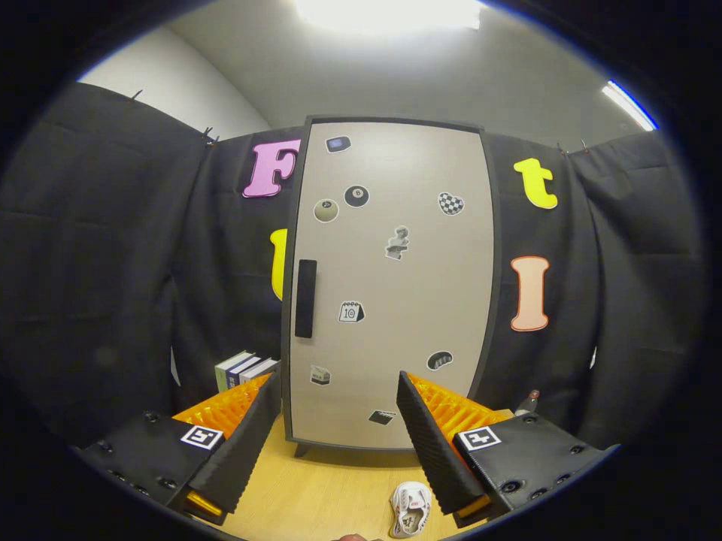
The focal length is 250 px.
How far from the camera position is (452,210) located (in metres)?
0.400

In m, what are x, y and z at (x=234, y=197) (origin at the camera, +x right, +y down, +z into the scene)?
(-0.531, -0.361, 0.907)

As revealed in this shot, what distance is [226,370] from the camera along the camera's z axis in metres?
0.604

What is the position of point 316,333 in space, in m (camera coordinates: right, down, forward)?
(-0.077, 0.125, 0.410)

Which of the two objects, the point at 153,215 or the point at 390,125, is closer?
the point at 390,125

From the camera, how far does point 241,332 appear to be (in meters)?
0.857

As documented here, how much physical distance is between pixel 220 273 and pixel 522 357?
1.285 metres

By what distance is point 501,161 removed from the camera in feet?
2.760

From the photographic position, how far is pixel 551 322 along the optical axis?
0.759 metres

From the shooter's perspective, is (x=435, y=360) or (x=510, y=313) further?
(x=510, y=313)

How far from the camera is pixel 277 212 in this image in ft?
2.902

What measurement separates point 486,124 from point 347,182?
5.078 ft

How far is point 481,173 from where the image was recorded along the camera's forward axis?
399mm

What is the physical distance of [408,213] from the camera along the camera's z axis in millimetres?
405

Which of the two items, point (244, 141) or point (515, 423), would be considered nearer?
point (515, 423)

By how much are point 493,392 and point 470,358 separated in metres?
0.663

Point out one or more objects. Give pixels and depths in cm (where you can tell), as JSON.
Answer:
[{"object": "checkered heart", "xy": [451, 203], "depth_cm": 40.1}, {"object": "round black ball sticker", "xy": [357, 197], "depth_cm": 41.3}, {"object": "wooden table", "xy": [325, 488]}]

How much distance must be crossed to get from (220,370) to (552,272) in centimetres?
128.1
